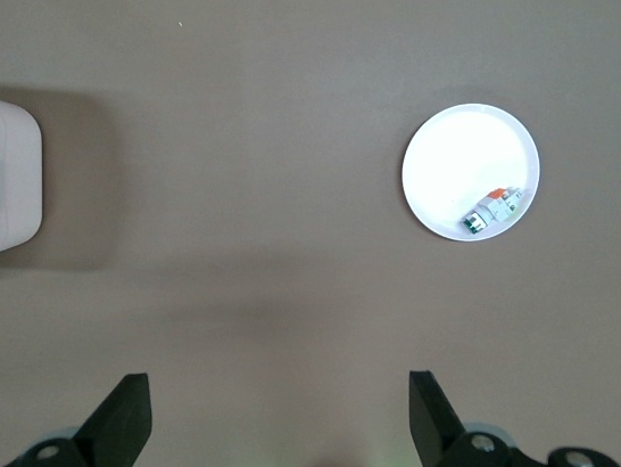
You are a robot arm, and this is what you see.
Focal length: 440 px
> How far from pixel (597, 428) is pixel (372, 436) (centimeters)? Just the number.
33.5
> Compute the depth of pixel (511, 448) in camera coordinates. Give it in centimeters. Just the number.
10.4
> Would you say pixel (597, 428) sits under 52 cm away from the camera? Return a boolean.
False
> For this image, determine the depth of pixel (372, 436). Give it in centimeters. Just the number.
67.3
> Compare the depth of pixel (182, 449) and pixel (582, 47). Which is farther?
pixel (182, 449)
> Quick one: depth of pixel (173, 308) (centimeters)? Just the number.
65.0
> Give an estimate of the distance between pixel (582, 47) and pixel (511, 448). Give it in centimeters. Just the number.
64.5
